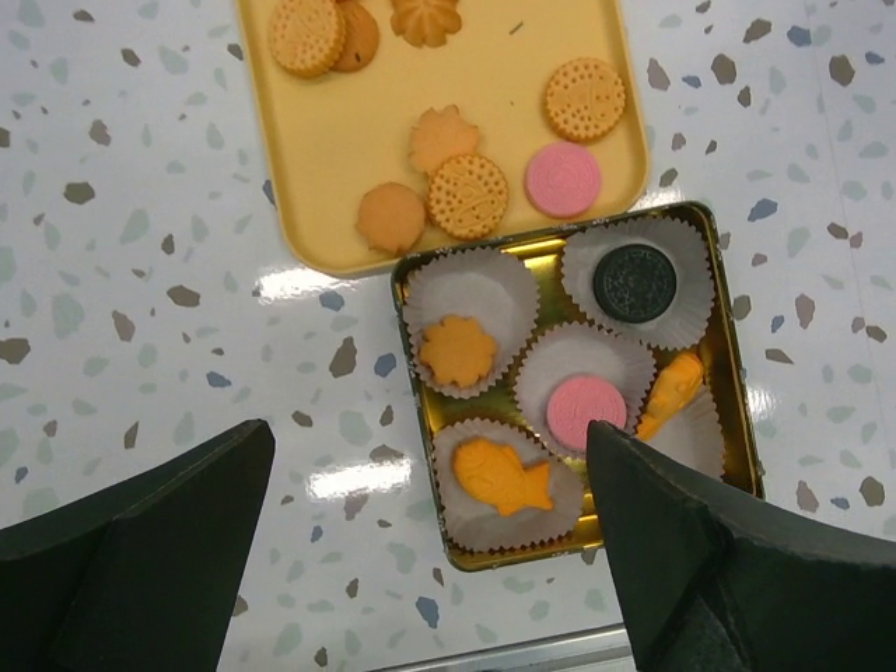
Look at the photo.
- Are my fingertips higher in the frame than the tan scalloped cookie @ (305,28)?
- No.
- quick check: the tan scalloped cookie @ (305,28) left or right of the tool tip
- Looks like left.
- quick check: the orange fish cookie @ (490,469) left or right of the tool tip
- Looks like right.
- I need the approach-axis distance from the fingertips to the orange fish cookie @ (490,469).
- 2.8 inches.
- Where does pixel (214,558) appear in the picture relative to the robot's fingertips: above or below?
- Pixel (214,558) appears below the robot's fingertips in the picture.
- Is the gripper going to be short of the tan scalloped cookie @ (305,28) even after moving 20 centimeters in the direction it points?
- Yes.
